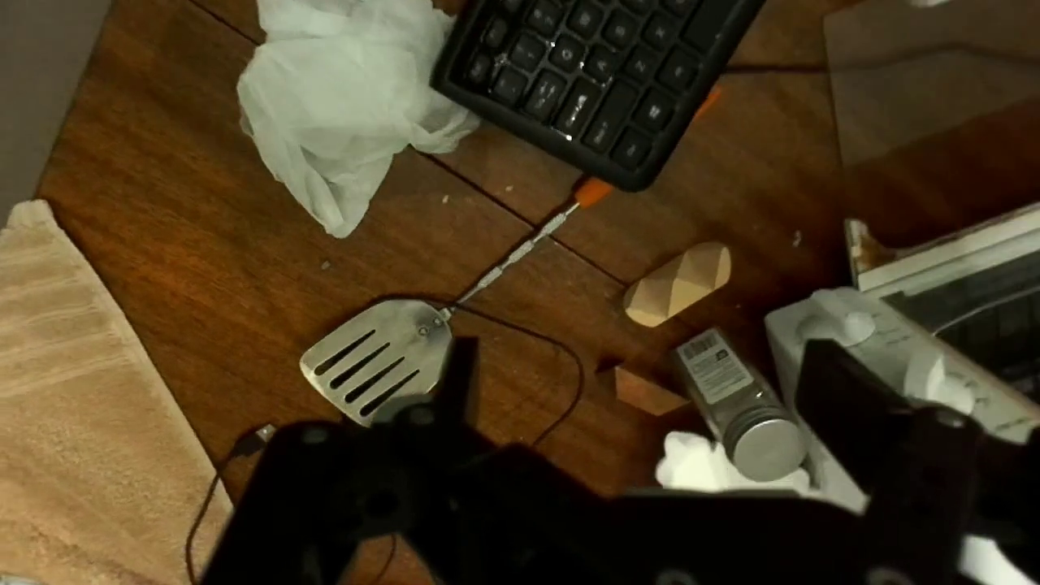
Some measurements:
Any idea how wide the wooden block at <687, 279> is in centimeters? 3.0 cm
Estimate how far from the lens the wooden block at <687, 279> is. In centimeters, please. 38.1 cm
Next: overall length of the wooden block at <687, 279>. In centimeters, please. 7.4 cm
